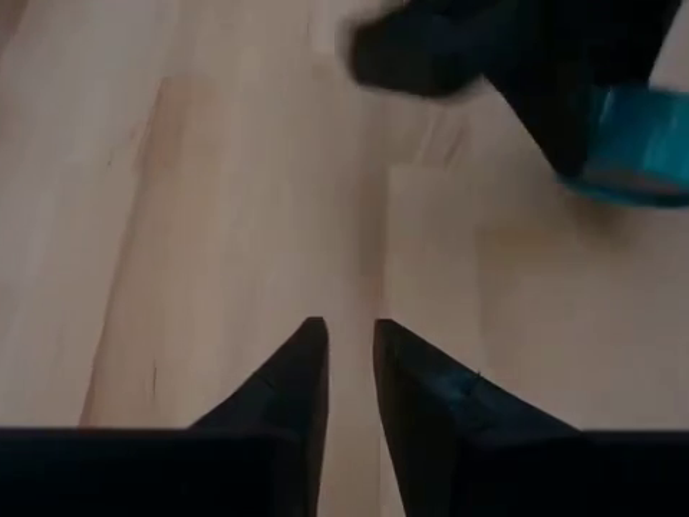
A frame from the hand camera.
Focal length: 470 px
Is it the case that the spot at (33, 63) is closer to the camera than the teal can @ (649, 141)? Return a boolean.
false

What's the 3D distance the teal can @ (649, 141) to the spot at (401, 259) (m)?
0.120 m

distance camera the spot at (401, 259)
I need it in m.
0.252 m

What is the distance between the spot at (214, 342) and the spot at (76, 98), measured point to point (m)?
0.188 m

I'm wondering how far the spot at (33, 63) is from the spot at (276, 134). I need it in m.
0.175 m

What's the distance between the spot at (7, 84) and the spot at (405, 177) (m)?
0.264 m

